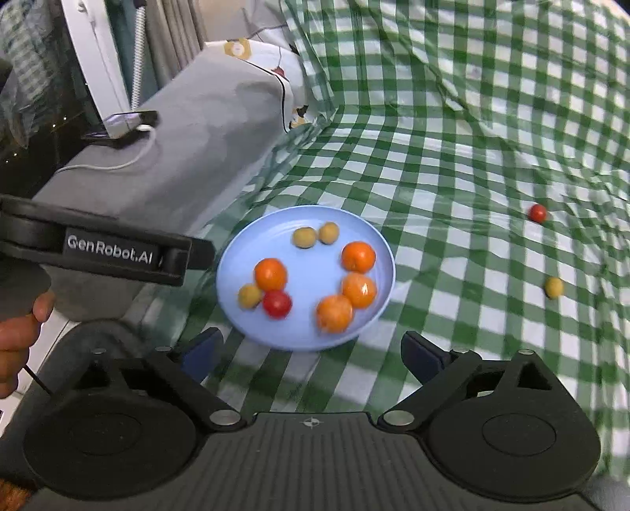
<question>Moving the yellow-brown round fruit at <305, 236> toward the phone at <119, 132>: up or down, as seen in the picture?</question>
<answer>Up.</answer>
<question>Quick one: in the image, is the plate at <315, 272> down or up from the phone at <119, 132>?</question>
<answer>Down.</answer>
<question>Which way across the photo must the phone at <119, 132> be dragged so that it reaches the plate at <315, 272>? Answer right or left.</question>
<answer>Right.</answer>
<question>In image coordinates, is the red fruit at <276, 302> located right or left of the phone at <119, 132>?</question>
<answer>Right.</answer>
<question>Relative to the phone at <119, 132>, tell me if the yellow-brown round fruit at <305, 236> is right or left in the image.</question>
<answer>Right.</answer>
